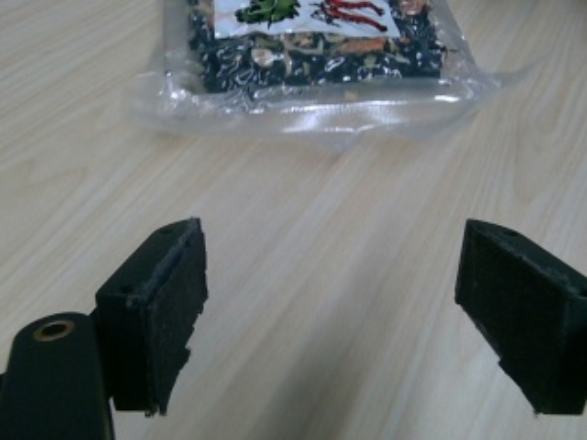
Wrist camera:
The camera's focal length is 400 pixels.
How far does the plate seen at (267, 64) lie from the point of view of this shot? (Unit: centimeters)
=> Can't see any plate
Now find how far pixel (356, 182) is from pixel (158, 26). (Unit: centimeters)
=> 15.0
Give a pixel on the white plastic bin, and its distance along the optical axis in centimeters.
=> Not in this picture
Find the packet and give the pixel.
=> (312, 55)
